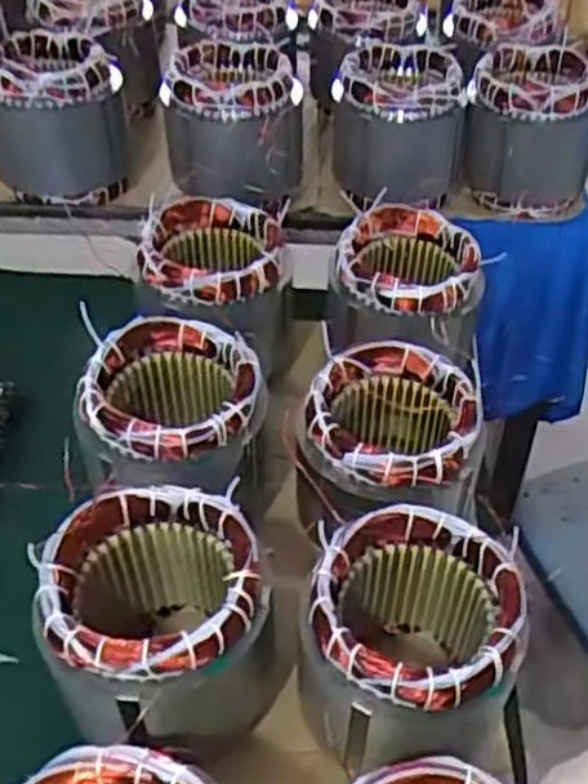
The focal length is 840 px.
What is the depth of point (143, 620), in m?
0.531
